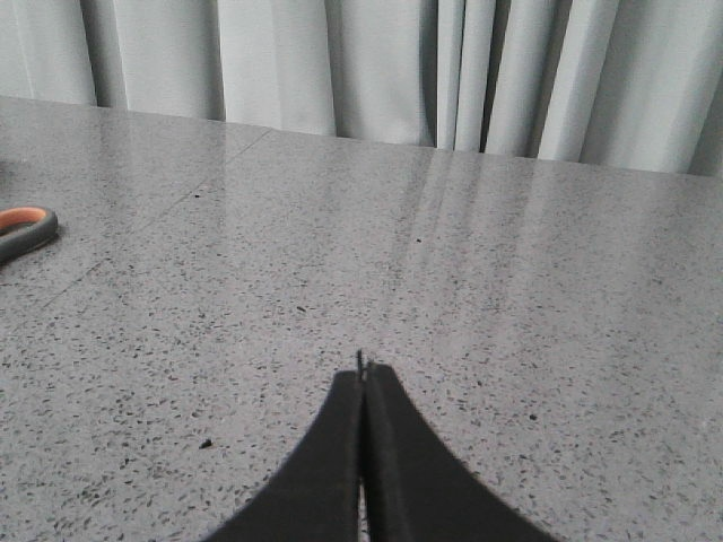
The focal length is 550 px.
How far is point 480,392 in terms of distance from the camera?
24.5 centimetres

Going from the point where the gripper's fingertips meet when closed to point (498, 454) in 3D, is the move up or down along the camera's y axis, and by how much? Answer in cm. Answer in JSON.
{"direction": "down", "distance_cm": 4.3}

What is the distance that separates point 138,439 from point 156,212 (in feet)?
0.724

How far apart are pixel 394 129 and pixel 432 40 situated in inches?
4.23

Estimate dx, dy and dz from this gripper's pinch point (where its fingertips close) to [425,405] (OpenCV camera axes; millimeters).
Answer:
(25, 30, 117)

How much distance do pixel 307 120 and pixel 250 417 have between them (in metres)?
0.478

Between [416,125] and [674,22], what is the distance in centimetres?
27.9

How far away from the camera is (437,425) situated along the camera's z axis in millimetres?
225

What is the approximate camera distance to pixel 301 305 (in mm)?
298

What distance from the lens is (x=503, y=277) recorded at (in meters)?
0.346

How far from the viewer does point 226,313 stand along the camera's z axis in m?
0.285

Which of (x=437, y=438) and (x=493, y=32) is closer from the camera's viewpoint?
(x=437, y=438)

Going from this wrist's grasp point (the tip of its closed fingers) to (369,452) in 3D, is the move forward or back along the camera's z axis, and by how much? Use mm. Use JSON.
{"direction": "back", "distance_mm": 29}

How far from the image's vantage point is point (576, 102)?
600 millimetres

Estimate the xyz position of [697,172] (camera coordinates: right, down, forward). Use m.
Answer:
(0.369, -0.097, 0.621)

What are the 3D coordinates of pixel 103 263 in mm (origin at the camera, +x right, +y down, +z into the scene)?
(-151, 2, 322)

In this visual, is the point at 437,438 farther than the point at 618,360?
No

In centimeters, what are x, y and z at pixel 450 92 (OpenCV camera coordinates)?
(9.3, -18.5, 61.3)

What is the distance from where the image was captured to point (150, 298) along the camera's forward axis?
0.958 feet

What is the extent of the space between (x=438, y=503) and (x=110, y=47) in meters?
0.718

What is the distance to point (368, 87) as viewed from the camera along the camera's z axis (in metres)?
0.652

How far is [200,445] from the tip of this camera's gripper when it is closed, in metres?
0.115

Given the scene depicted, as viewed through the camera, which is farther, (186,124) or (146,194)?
(186,124)

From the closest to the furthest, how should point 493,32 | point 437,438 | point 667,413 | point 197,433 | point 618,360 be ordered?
1. point 437,438
2. point 197,433
3. point 667,413
4. point 618,360
5. point 493,32

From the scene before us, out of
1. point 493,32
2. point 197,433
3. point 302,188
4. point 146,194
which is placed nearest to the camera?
point 197,433

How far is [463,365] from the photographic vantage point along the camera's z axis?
10.31 inches

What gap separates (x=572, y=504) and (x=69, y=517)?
167 mm
